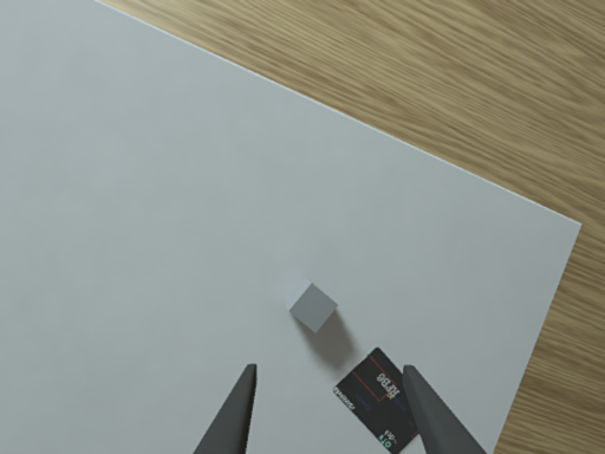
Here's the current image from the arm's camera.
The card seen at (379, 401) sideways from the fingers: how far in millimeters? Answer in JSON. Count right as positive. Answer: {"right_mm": 57}
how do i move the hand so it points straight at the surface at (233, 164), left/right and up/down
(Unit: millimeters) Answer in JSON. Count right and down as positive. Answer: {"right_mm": -64, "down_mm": -39}
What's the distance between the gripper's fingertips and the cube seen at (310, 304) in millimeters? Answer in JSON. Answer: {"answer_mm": 169}
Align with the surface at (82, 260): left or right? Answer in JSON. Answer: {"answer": "left"}
